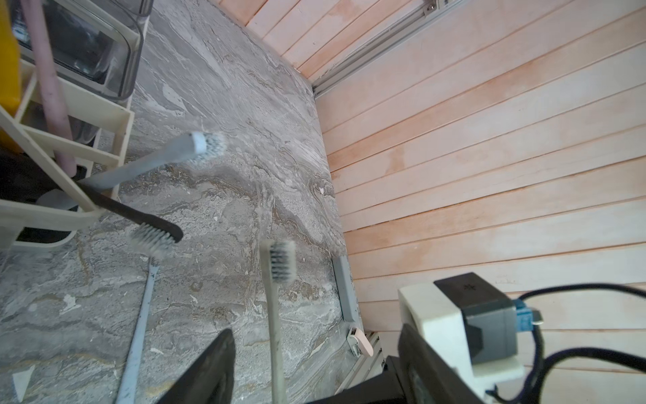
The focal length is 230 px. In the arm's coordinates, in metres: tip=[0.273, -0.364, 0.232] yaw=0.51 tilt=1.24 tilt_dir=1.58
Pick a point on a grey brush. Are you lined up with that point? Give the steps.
Grey brush: at (147, 165)
Where the gripper would land if lowered vertically: (123, 339)
Error right in the image ≈ -0.064 m (measured parallel to the ground, though from here the point appears right of the landing spot)
Error up in the image ≈ 0.069 m
Image right, in the arm's axes = (cos(yaw), sin(yaw)) = (cos(0.51), sin(0.51)) = (0.873, 0.488)
Image up, in the arm's axes = (-sin(yaw), cos(yaw)) = (-0.488, 0.873)
Move = error right × image right + error up × image up = -0.064 × (0.873, 0.488) + 0.069 × (-0.488, 0.873) = (-0.090, 0.029) m
Goal = tip + move = (0.273, -0.364) + (-0.090, 0.029) = (0.183, -0.335) m
Distance to move = √((-0.090)² + 0.029²) = 0.095 m
Lined up (within 0.02 m)? 0.095 ≥ 0.02, so no
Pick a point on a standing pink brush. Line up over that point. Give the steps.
Standing pink brush: at (49, 87)
Where the gripper would land if lowered vertically: (123, 339)
Error right in the image ≈ -0.109 m
Error up in the image ≈ 0.112 m
Image right, in the arm's axes = (cos(yaw), sin(yaw)) = (cos(0.51), sin(0.51)) = (0.873, 0.488)
Image up, in the arm's axes = (-sin(yaw), cos(yaw)) = (-0.488, 0.873)
Move = error right × image right + error up × image up = -0.109 × (0.873, 0.488) + 0.112 × (-0.488, 0.873) = (-0.150, 0.045) m
Goal = tip + move = (0.273, -0.364) + (-0.150, 0.045) = (0.123, -0.319) m
Distance to move = √((-0.150)² + 0.045²) = 0.157 m
Lined up already (within 0.02 m)? 0.157 ≥ 0.02, so no
